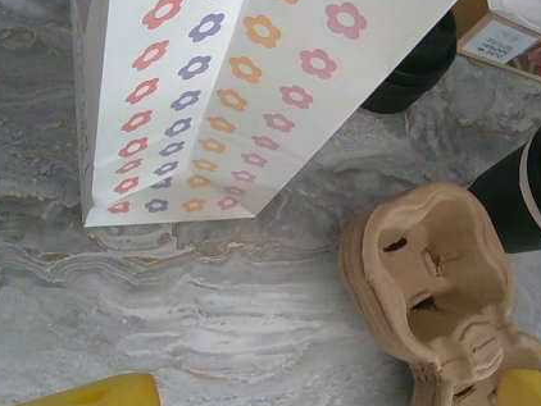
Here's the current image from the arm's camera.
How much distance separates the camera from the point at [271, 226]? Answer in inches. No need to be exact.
14 in
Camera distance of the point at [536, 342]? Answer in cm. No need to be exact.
32 cm
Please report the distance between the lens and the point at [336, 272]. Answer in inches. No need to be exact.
14 in
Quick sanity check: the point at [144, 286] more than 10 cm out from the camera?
yes
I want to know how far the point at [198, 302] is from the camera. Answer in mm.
331 mm
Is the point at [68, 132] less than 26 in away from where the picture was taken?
yes
